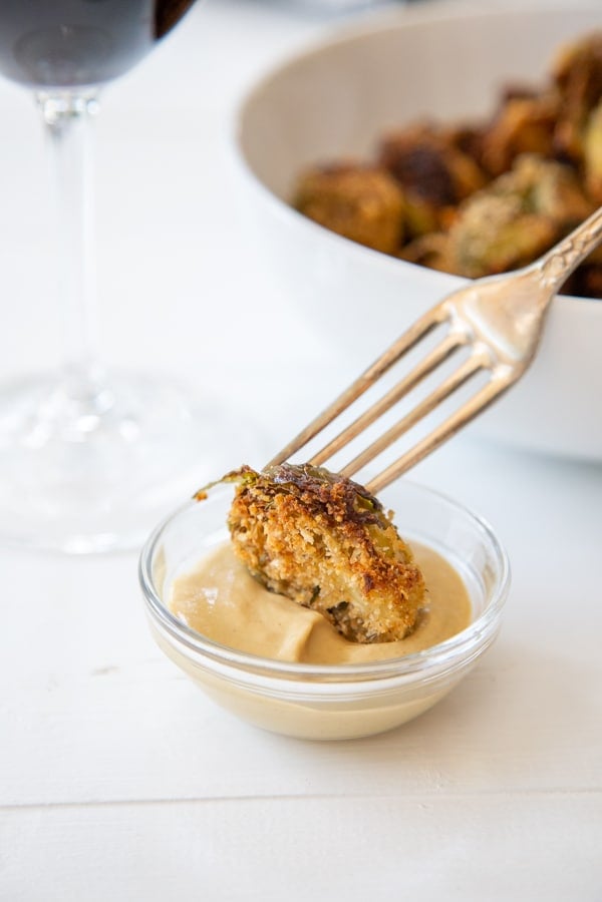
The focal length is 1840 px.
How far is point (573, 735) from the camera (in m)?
0.378
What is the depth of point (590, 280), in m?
0.466
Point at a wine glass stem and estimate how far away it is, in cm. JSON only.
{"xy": [72, 232], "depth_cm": 47.4}
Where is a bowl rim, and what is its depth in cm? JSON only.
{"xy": [337, 671], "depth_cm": 34.4}
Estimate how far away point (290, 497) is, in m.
0.367
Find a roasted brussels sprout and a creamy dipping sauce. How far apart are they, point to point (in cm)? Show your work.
Roasted brussels sprout: pixel (326, 550), depth ~ 36.7 cm
Creamy dipping sauce: pixel (302, 626), depth ~ 36.3 cm
Difference in the image plane ~ 1.6 cm
Depth difference = 36.7 - 36.3 = 0.4 cm
Total distance = sqrt(difference in the image plane**2 + depth difference**2) = sqrt(1.6**2 + 0.4**2) = 1.6 cm
